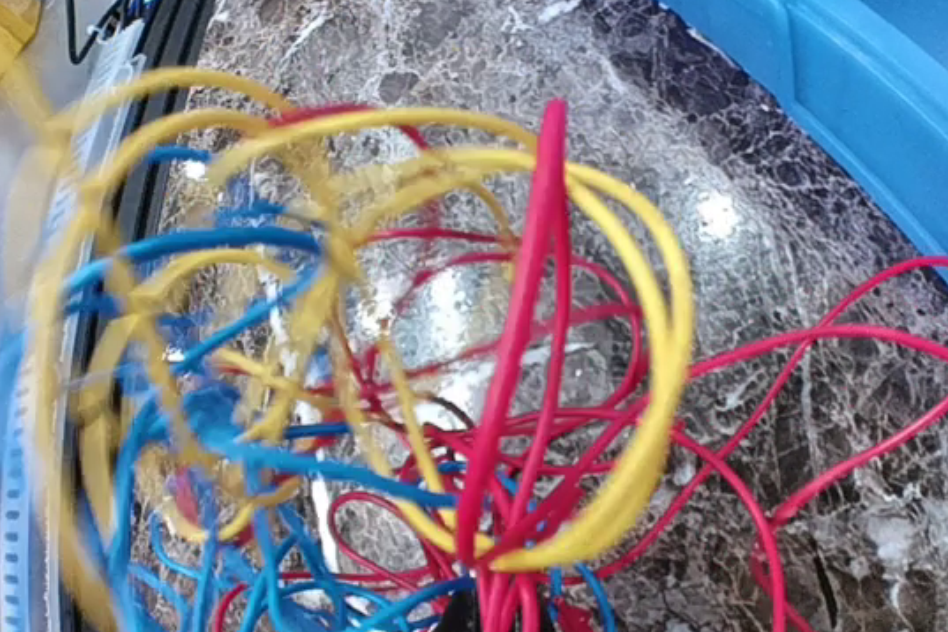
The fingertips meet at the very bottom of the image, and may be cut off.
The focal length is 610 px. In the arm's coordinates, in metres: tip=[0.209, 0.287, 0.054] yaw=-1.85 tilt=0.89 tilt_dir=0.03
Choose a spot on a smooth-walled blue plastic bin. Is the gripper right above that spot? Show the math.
Smooth-walled blue plastic bin: pixel (899, 9)
Going straight down, the gripper lands at: (559, 593)
Error right in the picture ≈ 0.121 m
Error up in the picture ≈ 0.151 m
Picture right, in the arm's axes = (cos(yaw), sin(yaw)) = (cos(-1.85), sin(-1.85)) = (-0.276, -0.961)
Picture up, in the arm's axes = (-sin(yaw), cos(yaw)) = (0.961, -0.276)
Move = error right × picture right + error up × picture up = 0.121 × (-0.276, -0.961) + 0.151 × (0.961, -0.276) = (0.112, -0.158) m
Goal = tip + move = (0.209, 0.287) + (0.112, -0.158) = (0.321, 0.129) m
Length of the move = √(0.112² + (-0.158)²) = 0.194 m
Lined up (within 0.02 m)? 0.194 ≥ 0.02, so no
